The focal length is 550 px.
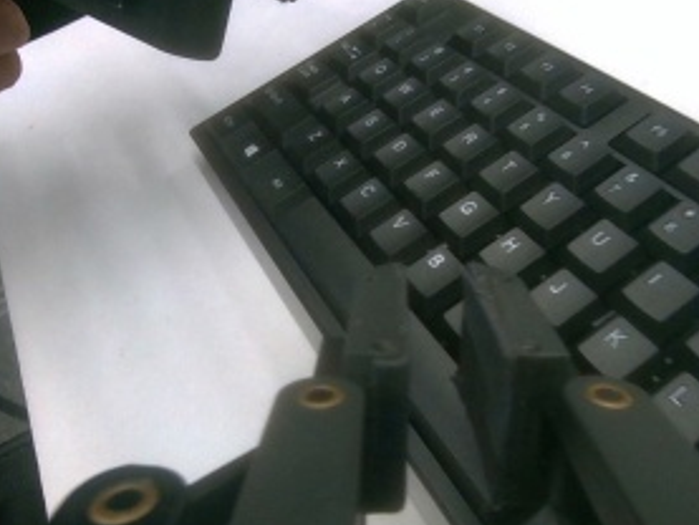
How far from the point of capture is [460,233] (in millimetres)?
156

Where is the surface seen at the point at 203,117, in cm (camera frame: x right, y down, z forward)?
(-6.7, -6.7, 26.0)

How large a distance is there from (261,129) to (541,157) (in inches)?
4.35

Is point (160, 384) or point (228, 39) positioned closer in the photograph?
point (160, 384)

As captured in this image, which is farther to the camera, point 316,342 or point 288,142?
point 288,142

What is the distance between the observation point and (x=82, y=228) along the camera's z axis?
23.5cm

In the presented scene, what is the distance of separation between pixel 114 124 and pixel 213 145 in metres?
0.083

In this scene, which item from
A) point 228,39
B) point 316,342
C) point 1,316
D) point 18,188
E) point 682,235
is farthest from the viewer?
point 1,316

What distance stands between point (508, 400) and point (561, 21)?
0.216 metres

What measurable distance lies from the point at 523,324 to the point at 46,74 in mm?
334

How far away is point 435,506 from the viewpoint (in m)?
0.132

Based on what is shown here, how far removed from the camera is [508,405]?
0.245 feet

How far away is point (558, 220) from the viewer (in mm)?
148

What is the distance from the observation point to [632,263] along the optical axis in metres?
0.136

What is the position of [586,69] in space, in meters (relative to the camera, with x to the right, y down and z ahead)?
(0.082, -0.067, 0.184)

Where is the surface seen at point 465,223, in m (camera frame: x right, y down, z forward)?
(0.034, -0.011, 0.157)

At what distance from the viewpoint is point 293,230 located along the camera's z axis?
179 mm

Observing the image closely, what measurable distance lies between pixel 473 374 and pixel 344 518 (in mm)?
48

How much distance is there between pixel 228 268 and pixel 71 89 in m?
0.178

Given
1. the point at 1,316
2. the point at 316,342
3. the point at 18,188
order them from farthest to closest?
the point at 1,316
the point at 18,188
the point at 316,342

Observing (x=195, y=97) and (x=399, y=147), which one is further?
(x=195, y=97)

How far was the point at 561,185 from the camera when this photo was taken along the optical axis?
0.526ft

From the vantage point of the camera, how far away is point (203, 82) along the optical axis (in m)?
0.279
